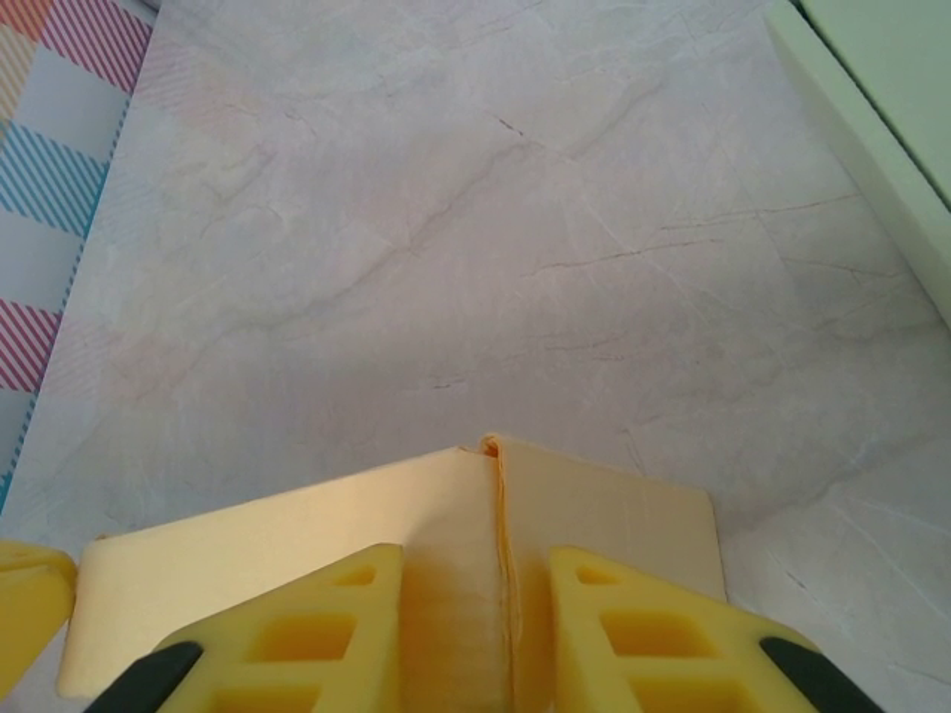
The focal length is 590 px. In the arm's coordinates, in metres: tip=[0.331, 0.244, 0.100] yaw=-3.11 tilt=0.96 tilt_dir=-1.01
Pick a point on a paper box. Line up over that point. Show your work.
Paper box: pixel (609, 520)
Where the gripper would land: (477, 578)
Gap right in the image ≈ 0.010 m
Gap up in the image ≈ 0.010 m
Image right, in the arm's axes = (cos(yaw), sin(yaw)) = (cos(-3.11), sin(-3.11)) = (-1.000, -0.032)
Image up, in the arm's axes = (-sin(yaw), cos(yaw)) = (0.032, -1.000)
Move = gap right · image right + gap up · image up = 0.010 · (-1.000, -0.032) + 0.010 · (0.032, -1.000) = (-0.010, -0.010) m
Goal = tip + move = (0.331, 0.244) + (-0.010, -0.010) = (0.321, 0.234) m
Length of the move = √((-0.010)² + (-0.010)²) = 0.014 m
Already lined up (within 0.02 m)? 0.014 < 0.02, so yes
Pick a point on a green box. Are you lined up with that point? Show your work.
Green box: pixel (884, 75)
Where the gripper would land: (477, 578)
Gap right in the image ≈ 0.071 m
Gap up in the image ≈ 0.100 m
Image right, in the arm's axes = (cos(yaw), sin(yaw)) = (cos(-3.11), sin(-3.11)) = (-1.000, -0.032)
Image up, in the arm's axes = (-sin(yaw), cos(yaw)) = (0.032, -1.000)
Move = gap right · image right + gap up · image up = 0.071 · (-1.000, -0.032) + 0.100 · (0.032, -1.000) = (-0.068, -0.102) m
Goal = tip + move = (0.331, 0.244) + (-0.068, -0.102) = (0.263, 0.142) m
Length of the move = √((-0.068)² + (-0.102)²) = 0.123 m
Lined up (within 0.02 m)? 0.123 ≥ 0.02, so no
